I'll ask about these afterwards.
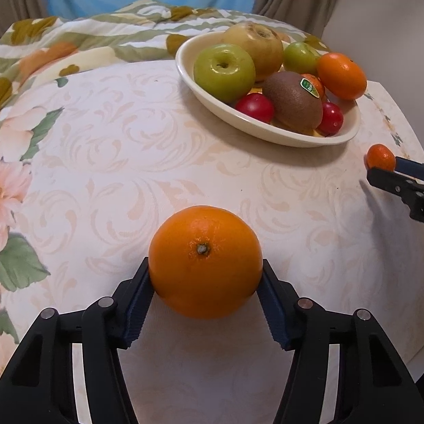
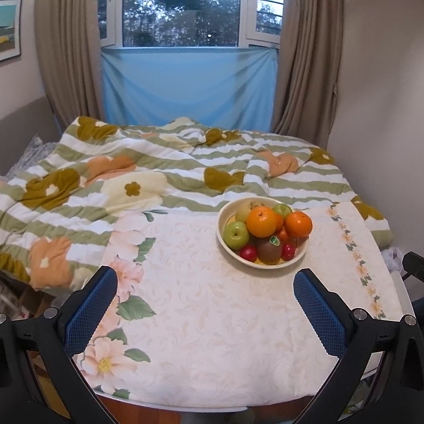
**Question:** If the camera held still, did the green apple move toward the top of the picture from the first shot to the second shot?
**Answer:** No

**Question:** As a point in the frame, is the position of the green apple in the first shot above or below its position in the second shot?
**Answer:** Above

